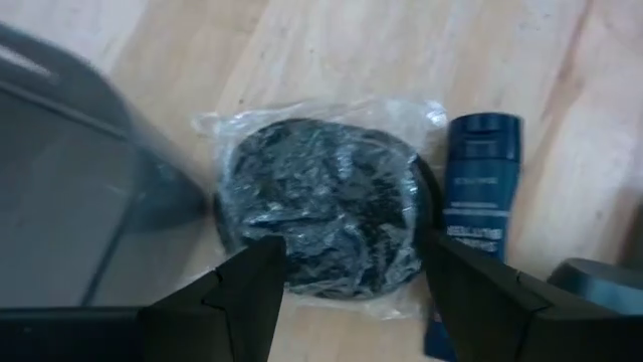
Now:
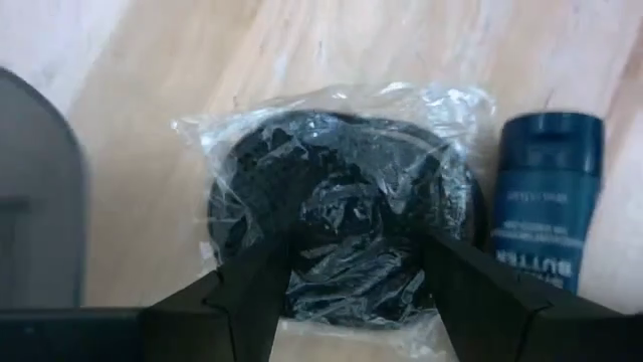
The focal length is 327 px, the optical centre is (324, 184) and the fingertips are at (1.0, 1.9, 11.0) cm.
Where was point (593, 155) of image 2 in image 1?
[514, 146]
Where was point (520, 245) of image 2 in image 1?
[464, 220]
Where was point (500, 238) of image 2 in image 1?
[449, 216]
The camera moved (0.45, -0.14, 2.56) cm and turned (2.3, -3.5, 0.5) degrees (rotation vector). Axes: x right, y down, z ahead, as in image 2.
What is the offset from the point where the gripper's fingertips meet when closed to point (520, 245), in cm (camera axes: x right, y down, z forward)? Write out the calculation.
Same point in image 1: (464, 220)
Lens distortion: small
Without the rotation = (464, 220) rotated by (-2.3, 3.5, -0.5) degrees = (490, 233)
Disparity in x = 490 - 520 = -30 px
Pixels from centre = 490 - 324 = 166 px
Depth = (focal length * move right - pixels from centre * move ahead) / disparity = (327 * 0.45 - 166 * 2.56) / (-30) = (147.15 - 424.96) / (-30) = -277.81 / (-30) = 9.3 cm
Right of the camera ≈ 5.7 cm
Down from the camera ≈ 1.8 cm
Offset = (right, down, depth) - fingertips = (5.7, 1.8, 9.3) - (1.0, 1.9, 11.0) = (4.7, -0.1, -1.7) cm
If I closed now, would that point be between the fingertips? maybe
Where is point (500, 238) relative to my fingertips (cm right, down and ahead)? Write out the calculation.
Same point in image 1: (449, 216)
Lens distortion: small, but there's too little parallax to triangulate reliably
Depth ≈ 10.2 cm
Right of the camera = (x - centre x) * depth / focal length = (500 - 324) * 10.2 / 327 = 5.5 cm
Down from the camera = (y - centre y) * depth / focal length = (238 - 184) * 10.2 / 327 = 1.7 cm
Offset = (right, down, depth) - fingertips = (5.5, 1.7, 10.2) - (1.0, 1.9, 11.0) = (4.5, -0.2, -0.8) cm
If I closed now, would that point be between the fingertips? maybe
